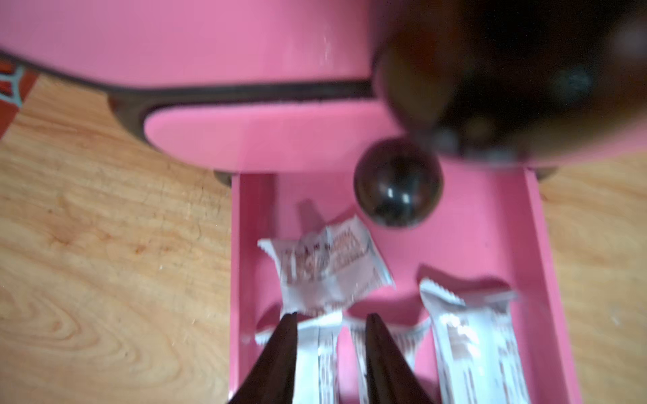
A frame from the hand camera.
Prompt: Give me the side offset to the cookies at [333, 272], measured from the fingertips. Tell me briefly.
Response: 0.4 cm right to line up with the cookies at [333, 272].

Prompt: Tell me the distance between the camera and the cookies at [333, 272]. Answer in a sentence.
Response: The cookies at [333, 272] sit about 14.2 cm away.

